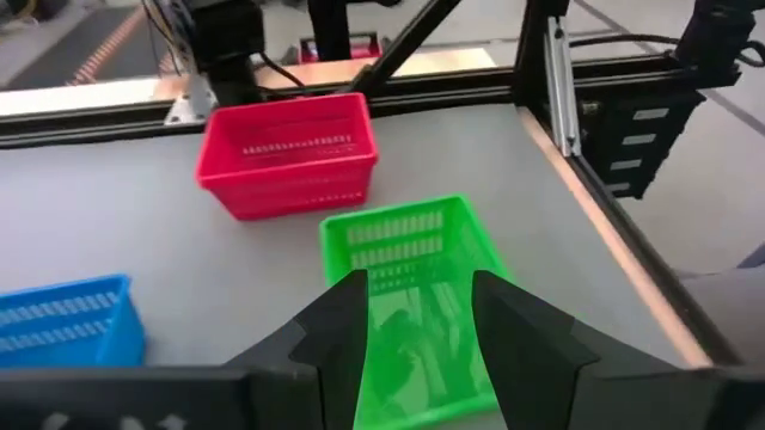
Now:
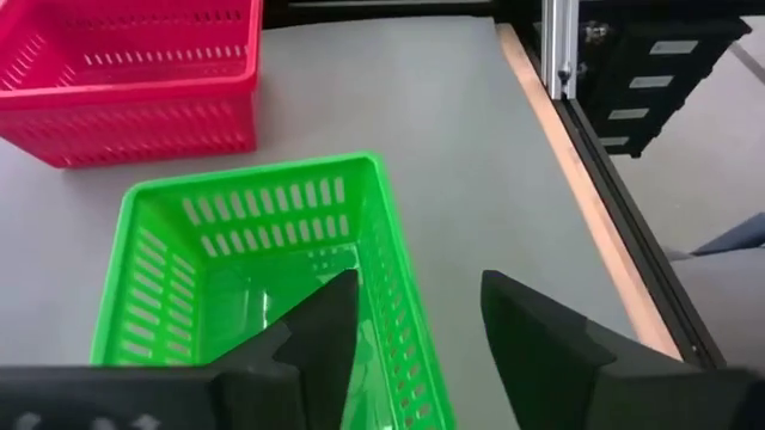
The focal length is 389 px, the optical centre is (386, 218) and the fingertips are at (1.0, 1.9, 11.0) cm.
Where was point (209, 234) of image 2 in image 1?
[357, 252]
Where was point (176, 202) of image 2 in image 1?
[342, 230]
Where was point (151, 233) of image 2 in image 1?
[332, 249]
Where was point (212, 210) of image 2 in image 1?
[362, 235]
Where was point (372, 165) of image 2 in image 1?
[461, 201]
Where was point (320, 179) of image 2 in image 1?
[428, 212]
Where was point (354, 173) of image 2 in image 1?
[449, 208]
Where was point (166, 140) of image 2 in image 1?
[312, 198]
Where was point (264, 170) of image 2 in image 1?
[396, 207]
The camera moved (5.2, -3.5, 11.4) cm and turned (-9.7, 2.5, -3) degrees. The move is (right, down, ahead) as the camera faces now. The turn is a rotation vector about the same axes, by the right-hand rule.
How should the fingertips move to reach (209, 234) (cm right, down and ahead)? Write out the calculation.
Match in image 1: (357, 252)
Lens distortion: small
With the camera's turn undone = (357, 252) rotated by (9.7, -2.5, 3) degrees = (340, 184)
Parallax in x = 340 - 209 = 131 px
Pixels from centre = 340 - 386 = -46 px
Depth = (focal length * move right - pixels from centre * move ahead) / parallax = (389 * 5.2 - (-46) * 11.4) / 131 = (2022.8 - (-524.4)) / 131 = 2547.2 / 131 = 19.4 cm
Right of the camera = (x - centre x) * depth / focal length = (209 - 386) * 19.4 / 389 = -8.8 cm
Down from the camera = (y - centre y) * depth / focal length = (234 - 218) * 19.4 / 389 = 0.8 cm
From the fingertips = (right, down, depth) - fingertips = (-8.8, 0.8, 19.4) - (1.0, 1.9, 11.0) = (-9.8, -1.1, 8.4) cm
Would the fingertips close on that exact spot? no
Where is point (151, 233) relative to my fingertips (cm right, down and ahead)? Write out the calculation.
Match in image 1: (332, 249)
Lens distortion: small
With the camera's turn undone = (332, 249) rotated by (9.7, -2.5, 3) degrees = (315, 180)
Parallax in x = 315 - 151 = 164 px
Pixels from centre = 315 - 386 = -71 px
Depth = (focal length * move right - pixels from centre * move ahead) / parallax = (389 * 5.2 - (-71) * 11.4) / 164 = (2022.8 - (-809.4)) / 164 = 2832.2 / 164 = 17.3 cm
Right of the camera ≈ -10.6 cm
Down from the camera ≈ 0.7 cm
From the fingertips = (right, down, depth) - fingertips = (-10.6, 0.7, 17.3) - (1.0, 1.9, 11.0) = (-11.6, -1.2, 6.3) cm
Would the fingertips close on that exact spot? no
